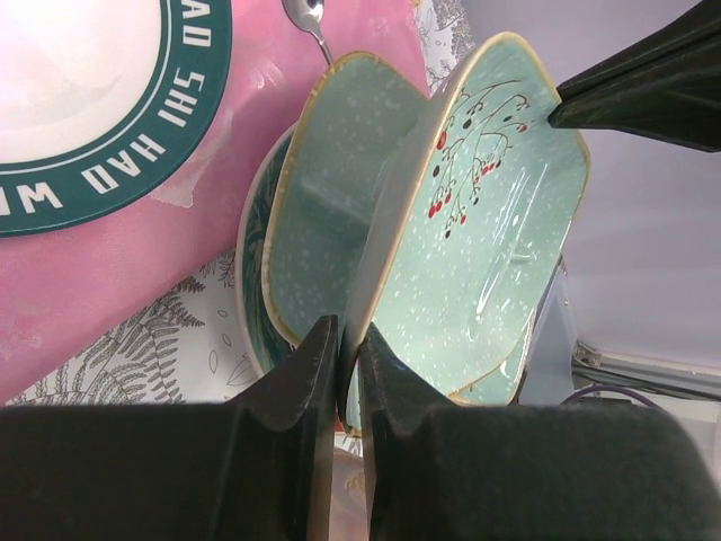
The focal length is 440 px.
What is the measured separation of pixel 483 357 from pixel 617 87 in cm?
14.4

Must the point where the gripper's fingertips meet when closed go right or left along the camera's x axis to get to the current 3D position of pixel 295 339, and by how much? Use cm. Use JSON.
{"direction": "left", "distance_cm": 2.0}

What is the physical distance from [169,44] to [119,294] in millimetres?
114

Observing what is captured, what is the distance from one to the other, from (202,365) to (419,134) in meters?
0.167

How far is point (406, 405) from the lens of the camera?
0.255 feet

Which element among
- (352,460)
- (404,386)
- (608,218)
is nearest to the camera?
(404,386)

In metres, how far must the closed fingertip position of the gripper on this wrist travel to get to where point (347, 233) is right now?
0.065

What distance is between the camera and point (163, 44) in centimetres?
19.6

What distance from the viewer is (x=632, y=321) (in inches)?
26.54

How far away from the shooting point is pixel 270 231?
0.162m

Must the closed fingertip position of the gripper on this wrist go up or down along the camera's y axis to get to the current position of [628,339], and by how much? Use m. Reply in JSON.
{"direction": "down", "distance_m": 0.087}

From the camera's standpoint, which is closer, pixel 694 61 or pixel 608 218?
pixel 694 61

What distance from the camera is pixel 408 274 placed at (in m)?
0.179

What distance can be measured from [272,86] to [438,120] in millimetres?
143

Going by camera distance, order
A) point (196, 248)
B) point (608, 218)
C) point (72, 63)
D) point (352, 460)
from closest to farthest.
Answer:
point (72, 63), point (196, 248), point (352, 460), point (608, 218)

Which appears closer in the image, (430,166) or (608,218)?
(430,166)

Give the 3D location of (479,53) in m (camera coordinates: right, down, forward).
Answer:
(0.037, -0.064, 0.128)

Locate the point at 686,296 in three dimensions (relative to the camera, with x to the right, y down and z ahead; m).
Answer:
(0.453, 0.030, 0.590)

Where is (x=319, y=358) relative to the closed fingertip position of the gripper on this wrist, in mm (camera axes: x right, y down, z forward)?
(-6, 2, -45)

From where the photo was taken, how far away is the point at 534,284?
26.3 centimetres

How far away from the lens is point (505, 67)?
0.459 feet

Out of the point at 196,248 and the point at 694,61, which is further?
the point at 196,248

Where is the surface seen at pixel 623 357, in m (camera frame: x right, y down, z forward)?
(0.455, 0.139, 0.733)

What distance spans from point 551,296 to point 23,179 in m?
0.643

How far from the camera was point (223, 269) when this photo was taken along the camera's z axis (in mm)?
240

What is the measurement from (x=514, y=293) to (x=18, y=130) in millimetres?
248

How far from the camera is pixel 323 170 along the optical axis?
191 mm
